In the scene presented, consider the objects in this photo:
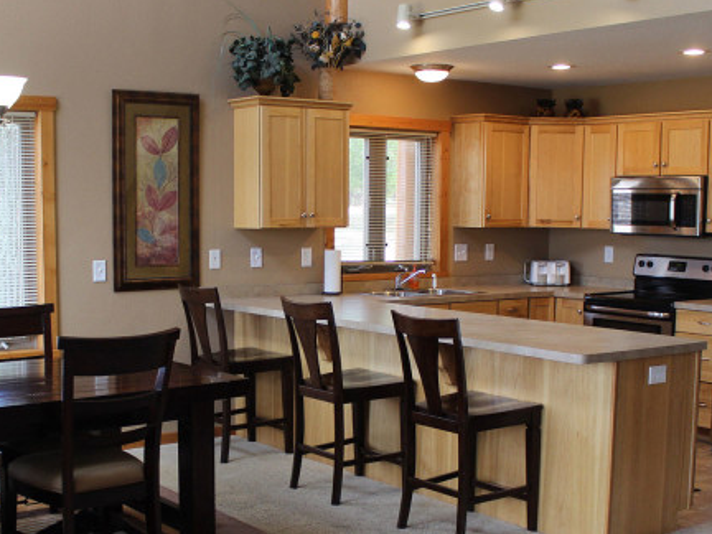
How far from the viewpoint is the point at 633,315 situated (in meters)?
7.05

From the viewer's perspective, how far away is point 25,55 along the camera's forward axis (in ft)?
19.0

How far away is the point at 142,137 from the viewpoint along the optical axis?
623 cm

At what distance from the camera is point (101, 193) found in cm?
608

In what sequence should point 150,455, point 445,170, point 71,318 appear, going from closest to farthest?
point 150,455 < point 71,318 < point 445,170

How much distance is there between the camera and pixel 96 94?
19.9 feet

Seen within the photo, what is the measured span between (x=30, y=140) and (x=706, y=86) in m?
4.46

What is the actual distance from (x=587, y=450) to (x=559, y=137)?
12.5 feet

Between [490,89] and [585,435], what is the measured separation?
13.3 ft

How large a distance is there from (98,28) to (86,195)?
937 mm

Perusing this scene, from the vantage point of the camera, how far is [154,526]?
12.9 feet

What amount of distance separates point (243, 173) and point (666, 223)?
2882mm

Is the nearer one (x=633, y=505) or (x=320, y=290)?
(x=633, y=505)

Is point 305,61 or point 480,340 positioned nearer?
point 480,340

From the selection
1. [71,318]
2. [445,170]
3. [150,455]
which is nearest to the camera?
[150,455]

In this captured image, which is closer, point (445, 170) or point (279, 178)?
point (279, 178)

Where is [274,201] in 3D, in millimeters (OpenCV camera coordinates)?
(-494, -391, 6467)

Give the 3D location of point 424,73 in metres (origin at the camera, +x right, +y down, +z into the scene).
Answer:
(0.41, -1.18, 6.64)

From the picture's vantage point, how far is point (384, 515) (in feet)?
16.3

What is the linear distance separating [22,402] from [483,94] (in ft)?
16.6

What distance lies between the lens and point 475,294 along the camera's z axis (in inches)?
288

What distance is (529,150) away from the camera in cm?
790

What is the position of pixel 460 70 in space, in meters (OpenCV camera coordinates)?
(0.68, -1.29, 7.16)
